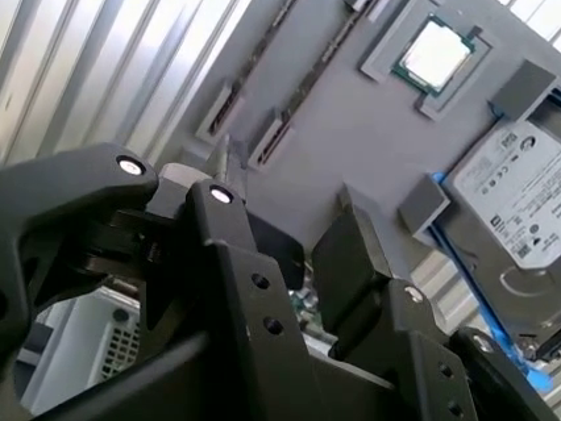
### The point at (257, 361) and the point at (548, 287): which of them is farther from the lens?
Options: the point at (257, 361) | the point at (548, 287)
the point at (548, 287)

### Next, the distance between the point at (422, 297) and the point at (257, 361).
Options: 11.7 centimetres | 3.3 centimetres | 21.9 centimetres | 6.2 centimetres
6.2 centimetres

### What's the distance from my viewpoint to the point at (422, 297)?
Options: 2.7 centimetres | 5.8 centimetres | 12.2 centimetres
12.2 centimetres

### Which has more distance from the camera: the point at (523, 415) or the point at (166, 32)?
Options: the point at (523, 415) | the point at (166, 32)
the point at (166, 32)

